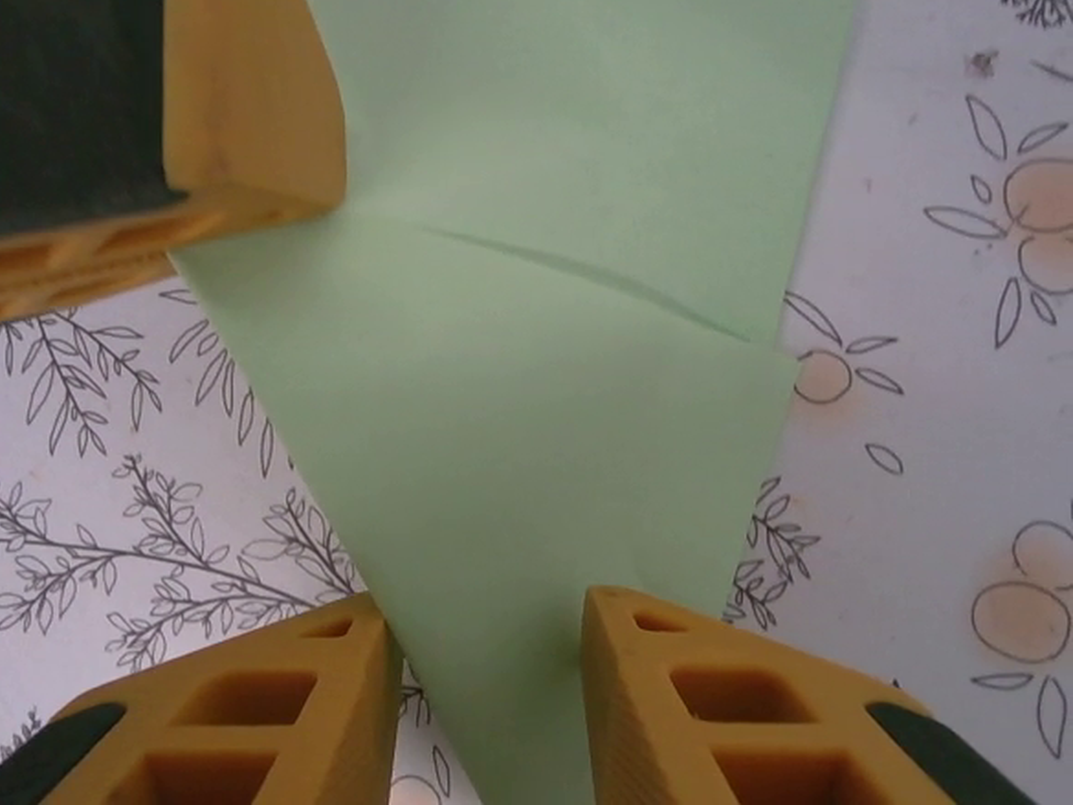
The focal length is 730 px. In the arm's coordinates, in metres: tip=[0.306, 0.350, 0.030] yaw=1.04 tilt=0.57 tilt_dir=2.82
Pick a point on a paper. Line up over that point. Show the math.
Paper: pixel (516, 437)
Spot straight below the gripper: (503, 604)
Gap right in the image ≈ 0.003 m
Gap up in the image ≈ 0.025 m
Image right, in the arm's axes = (cos(yaw), sin(yaw)) = (cos(1.04), sin(1.04)) = (0.506, 0.862)
Image up, in the arm's axes = (-sin(yaw), cos(yaw)) = (-0.862, 0.506)
Move = gap right · image right + gap up · image up = 0.003 · (0.506, 0.862) + 0.025 · (-0.862, 0.506) = (-0.020, 0.015) m
New position = tip + move = (0.306, 0.350) + (-0.020, 0.015) = (0.286, 0.365) m
Distance to move = √((-0.020)² + 0.015²) = 0.025 m
Lined up already (within 0.02 m)? 0.025 ≥ 0.02, so no
